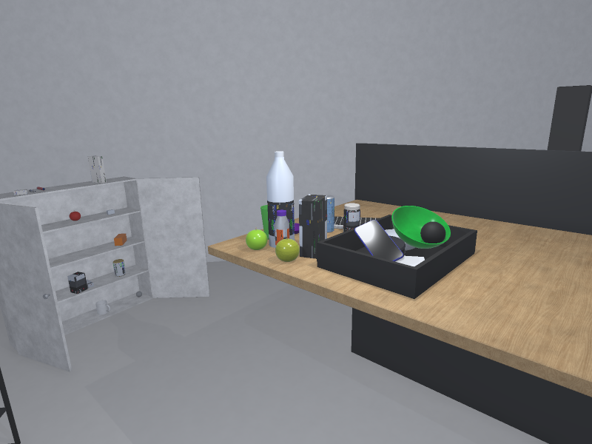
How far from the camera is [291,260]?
1109mm

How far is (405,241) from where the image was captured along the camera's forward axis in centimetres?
109.5

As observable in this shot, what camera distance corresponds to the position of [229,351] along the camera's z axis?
2.217 m

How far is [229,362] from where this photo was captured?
2.117 metres

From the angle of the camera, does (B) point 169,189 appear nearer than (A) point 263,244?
No

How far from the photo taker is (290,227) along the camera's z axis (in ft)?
4.054

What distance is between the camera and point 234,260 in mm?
1194

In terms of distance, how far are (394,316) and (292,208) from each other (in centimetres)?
52.5

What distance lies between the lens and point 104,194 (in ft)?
8.707

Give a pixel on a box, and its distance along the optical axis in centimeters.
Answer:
[312, 223], 111.8 centimeters

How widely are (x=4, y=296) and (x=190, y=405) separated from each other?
1.256 metres

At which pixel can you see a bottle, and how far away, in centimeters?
(281, 226), 116.8 centimeters

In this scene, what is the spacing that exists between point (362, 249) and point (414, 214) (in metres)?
0.199

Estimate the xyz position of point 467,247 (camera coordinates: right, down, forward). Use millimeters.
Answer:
(502, 75, 1101)

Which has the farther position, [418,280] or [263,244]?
[263,244]

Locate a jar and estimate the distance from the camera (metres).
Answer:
[351, 216], 1.341 metres

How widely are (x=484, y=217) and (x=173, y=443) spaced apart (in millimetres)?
1606

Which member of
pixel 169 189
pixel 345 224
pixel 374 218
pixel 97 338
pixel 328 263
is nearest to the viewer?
pixel 328 263

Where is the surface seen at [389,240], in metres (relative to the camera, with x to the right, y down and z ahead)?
(0.255, 0.052, 1.026)

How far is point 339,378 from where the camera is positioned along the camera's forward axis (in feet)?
6.458
